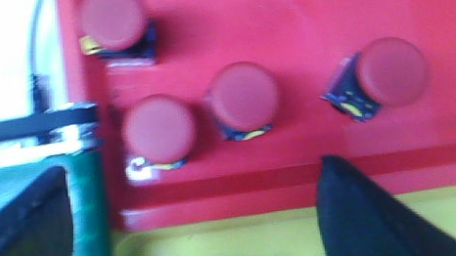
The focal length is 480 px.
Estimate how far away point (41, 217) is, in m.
0.092
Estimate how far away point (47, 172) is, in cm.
10.8
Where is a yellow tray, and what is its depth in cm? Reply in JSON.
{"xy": [269, 253], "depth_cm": 31.9}
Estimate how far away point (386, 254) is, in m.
0.080
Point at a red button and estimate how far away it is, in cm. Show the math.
Pixel: (391, 72)
Endpoints: (392, 37), (392, 105)
Apparent size = 105 - 37 = 68 px
Real size ~ 3.7 cm
Depth = focal length * real size / apparent size = 480 * 3.7 / 68 = 26.1 cm
